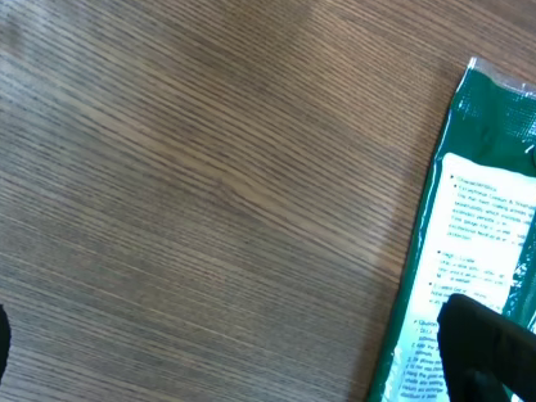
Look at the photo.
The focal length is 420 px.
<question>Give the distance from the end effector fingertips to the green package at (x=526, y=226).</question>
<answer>18.3 centimeters.</answer>
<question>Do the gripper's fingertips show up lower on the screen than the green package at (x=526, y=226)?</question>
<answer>Yes.</answer>
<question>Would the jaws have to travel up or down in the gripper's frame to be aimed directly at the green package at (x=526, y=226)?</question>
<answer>Down.</answer>
